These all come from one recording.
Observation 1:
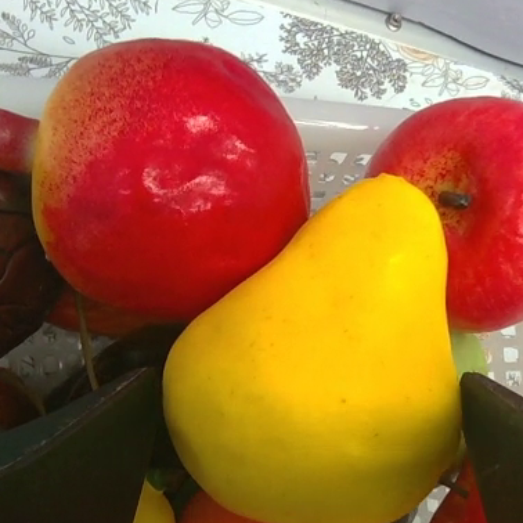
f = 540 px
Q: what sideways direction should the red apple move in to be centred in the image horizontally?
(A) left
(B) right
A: A
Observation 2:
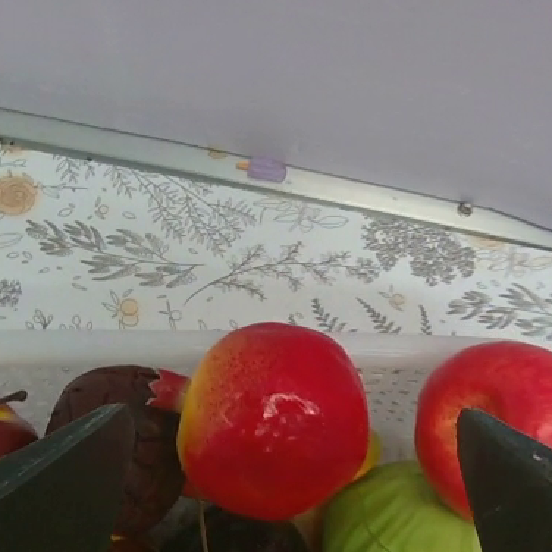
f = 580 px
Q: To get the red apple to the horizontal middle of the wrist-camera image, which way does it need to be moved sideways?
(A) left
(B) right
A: A
